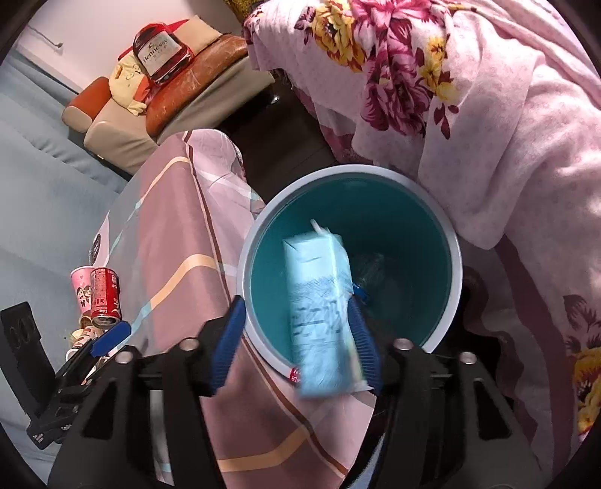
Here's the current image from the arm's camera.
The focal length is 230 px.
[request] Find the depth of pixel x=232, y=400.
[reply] Approximately 16.2cm
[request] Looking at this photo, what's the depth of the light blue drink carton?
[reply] Approximately 18.5cm
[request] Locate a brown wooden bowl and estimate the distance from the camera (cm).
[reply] I don't see any brown wooden bowl in this image.
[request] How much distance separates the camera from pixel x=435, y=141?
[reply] Approximately 15.6cm
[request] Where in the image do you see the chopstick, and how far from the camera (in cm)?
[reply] I don't see the chopstick anywhere in the frame.
